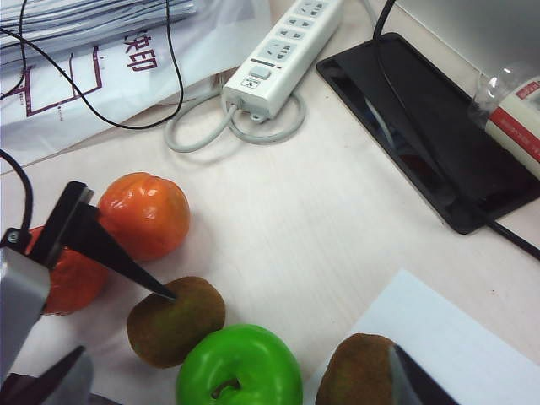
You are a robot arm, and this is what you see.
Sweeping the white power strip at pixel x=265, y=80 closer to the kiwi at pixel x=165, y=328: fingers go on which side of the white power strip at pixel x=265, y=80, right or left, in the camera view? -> right
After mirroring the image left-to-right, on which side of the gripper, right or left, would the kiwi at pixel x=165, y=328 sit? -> right
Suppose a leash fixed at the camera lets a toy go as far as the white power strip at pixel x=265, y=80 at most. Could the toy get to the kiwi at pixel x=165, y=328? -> yes
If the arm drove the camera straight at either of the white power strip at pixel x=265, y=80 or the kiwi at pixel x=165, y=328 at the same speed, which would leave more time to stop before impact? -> the white power strip
